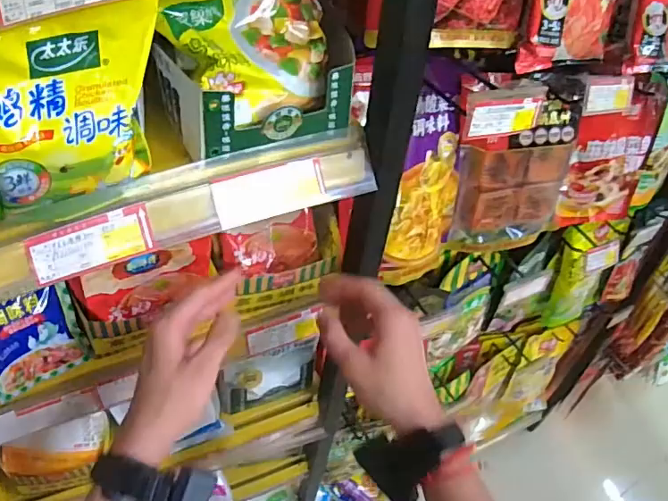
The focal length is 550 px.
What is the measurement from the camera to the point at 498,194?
69.4cm

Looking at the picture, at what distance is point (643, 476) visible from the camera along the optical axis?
1451mm

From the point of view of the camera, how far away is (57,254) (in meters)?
0.361

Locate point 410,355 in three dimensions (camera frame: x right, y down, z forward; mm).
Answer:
(62, 83, 436)

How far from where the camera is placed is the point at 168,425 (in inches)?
14.08

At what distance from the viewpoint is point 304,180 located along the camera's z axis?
1.473 feet

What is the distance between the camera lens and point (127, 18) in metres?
0.292

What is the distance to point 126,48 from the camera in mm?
304

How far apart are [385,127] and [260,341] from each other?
0.265 metres

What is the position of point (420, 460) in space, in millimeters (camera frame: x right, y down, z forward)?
(69, 158, 399)

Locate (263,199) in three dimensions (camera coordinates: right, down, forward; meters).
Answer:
(-0.055, -0.040, 0.431)

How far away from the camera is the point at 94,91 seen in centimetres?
30.3

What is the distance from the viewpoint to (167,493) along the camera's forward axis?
13.80 inches
